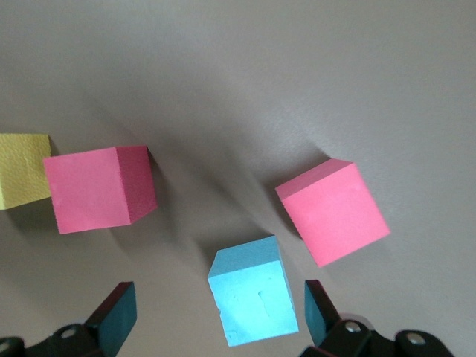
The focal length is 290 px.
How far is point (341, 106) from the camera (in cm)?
25.2
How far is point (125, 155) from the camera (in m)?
0.225
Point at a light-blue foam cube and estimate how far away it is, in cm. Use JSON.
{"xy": [252, 297], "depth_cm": 21.9}
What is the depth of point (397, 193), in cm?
25.9
